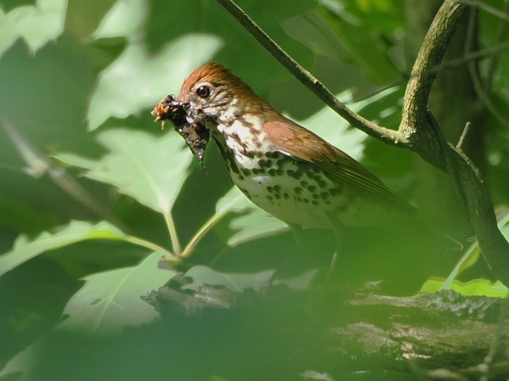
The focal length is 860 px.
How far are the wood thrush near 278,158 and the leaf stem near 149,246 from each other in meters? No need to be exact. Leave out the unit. 0.10
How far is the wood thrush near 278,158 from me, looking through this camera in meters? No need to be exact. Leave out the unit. 0.46
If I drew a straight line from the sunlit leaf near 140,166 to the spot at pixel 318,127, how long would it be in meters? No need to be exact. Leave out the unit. 0.11
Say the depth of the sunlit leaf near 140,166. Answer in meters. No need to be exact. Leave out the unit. 0.52
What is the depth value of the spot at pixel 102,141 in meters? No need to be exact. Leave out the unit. 0.54
